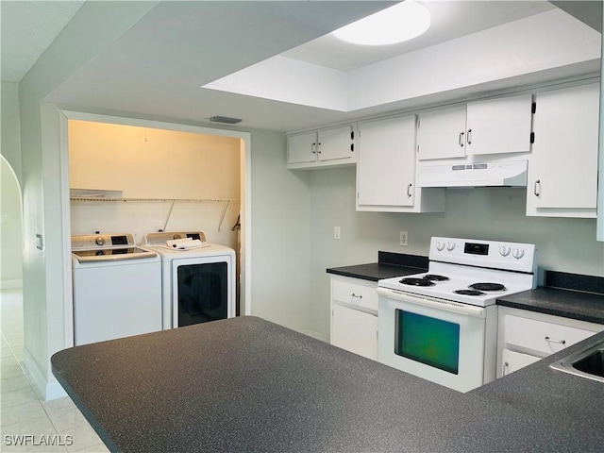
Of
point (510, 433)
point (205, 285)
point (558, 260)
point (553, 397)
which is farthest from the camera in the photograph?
point (205, 285)

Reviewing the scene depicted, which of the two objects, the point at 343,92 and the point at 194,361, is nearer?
the point at 194,361

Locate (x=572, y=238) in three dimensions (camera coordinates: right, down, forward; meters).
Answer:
(1.55, 0.07, 2.50)

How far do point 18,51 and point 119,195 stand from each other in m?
1.59

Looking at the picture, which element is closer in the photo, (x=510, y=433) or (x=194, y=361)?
(x=510, y=433)

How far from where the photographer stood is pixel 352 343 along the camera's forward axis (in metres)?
3.14

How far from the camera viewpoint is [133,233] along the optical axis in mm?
4074

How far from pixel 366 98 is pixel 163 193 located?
2.29 meters

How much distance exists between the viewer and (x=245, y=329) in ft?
5.60

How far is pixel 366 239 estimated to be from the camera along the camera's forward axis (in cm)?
371

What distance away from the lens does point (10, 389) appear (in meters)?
3.10

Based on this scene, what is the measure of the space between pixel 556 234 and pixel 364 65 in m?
1.58

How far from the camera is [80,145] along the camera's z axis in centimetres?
379

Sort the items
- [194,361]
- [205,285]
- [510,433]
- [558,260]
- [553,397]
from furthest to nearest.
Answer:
[205,285] → [558,260] → [194,361] → [553,397] → [510,433]

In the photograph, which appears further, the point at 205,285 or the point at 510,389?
the point at 205,285

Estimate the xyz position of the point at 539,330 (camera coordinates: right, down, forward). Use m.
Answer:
(1.16, 0.51, 2.14)

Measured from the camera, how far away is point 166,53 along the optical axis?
70.5 inches

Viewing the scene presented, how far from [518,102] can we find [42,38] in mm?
2597

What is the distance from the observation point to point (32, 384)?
316cm

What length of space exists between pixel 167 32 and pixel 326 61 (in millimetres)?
1424

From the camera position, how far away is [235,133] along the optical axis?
12.1 feet

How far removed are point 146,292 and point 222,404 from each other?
249cm

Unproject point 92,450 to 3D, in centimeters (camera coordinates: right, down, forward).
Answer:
(-114, 122, 238)
